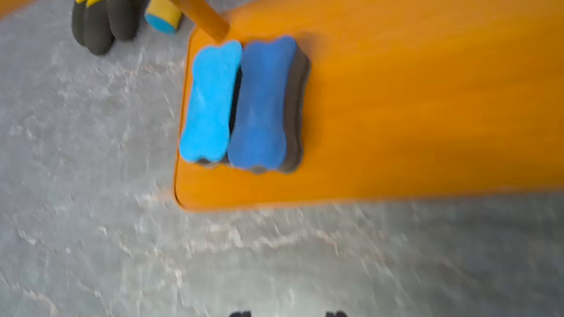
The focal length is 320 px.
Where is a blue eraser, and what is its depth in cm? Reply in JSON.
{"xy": [215, 64], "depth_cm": 20.0}
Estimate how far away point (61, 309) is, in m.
0.251
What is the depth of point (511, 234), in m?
0.137
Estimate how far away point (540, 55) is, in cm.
14.4
